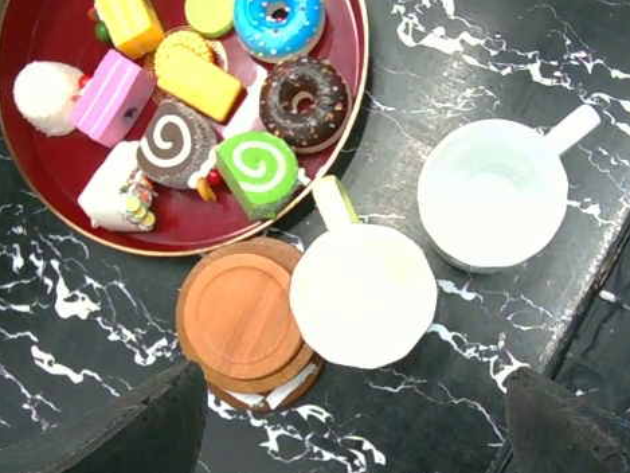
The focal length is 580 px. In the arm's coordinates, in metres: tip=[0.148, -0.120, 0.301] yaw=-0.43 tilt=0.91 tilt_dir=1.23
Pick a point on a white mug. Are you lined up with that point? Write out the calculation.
White mug: at (493, 175)
Going straight down, the gripper lands at: (393, 345)
Error right in the picture: about 0.058 m
Error up in the picture: about 0.100 m
Picture right, in the arm's axes = (cos(yaw), sin(yaw)) = (cos(-0.43), sin(-0.43)) = (0.909, -0.417)
Picture up, in the arm's axes = (-sin(yaw), cos(yaw)) = (0.417, 0.909)
Move = error right * picture right + error up * picture up = 0.058 * (0.909, -0.417) + 0.100 * (0.417, 0.909) = (0.094, 0.067) m
New position = tip + move = (0.148, -0.120) + (0.094, 0.067) = (0.242, -0.053) m
Distance to move = sqrt(0.094^2 + 0.067^2) = 0.115 m
Lined up (within 0.02 m)? 0.115 >= 0.02, so no
